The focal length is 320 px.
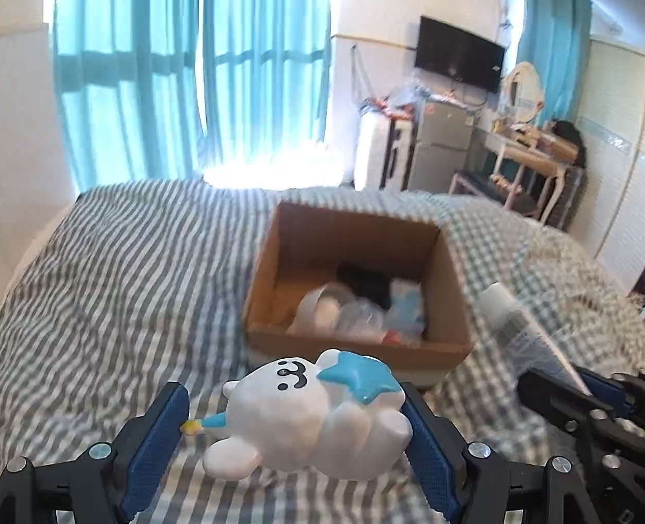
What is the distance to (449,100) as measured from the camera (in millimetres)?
1810

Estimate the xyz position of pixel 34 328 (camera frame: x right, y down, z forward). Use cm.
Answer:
(-40.8, 8.0, 30.7)

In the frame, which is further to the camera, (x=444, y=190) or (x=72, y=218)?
(x=444, y=190)

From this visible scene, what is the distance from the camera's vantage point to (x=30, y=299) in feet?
1.171

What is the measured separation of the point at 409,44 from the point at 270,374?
247.0 cm

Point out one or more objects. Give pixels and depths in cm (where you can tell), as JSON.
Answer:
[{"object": "dressing table", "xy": [532, 152]}, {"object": "small fridge", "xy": [440, 146], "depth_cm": 192.8}, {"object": "tube", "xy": [517, 322], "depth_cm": 13.1}, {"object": "blue star", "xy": [359, 375], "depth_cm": 10.0}, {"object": "wall TV", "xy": [461, 58], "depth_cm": 182.0}, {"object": "grey-and-white checked bedspread", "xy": [120, 311], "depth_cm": 34.7}]

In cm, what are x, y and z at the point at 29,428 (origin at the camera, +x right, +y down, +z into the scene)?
(-30.3, 16.3, 18.7)

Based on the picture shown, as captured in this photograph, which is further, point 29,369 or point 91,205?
point 91,205

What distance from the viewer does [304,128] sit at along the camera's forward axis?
7.581 feet

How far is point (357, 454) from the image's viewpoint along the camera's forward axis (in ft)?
0.275

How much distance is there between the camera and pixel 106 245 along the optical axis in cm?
42.4

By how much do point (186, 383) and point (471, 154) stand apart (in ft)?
8.023

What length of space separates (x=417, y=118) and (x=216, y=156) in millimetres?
1494

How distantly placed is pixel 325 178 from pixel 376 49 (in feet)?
3.677

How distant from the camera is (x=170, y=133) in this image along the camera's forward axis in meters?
1.520

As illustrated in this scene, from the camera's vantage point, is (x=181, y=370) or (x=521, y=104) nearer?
(x=181, y=370)

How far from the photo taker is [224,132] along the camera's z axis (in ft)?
7.263

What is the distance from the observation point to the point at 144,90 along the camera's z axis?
3.682ft
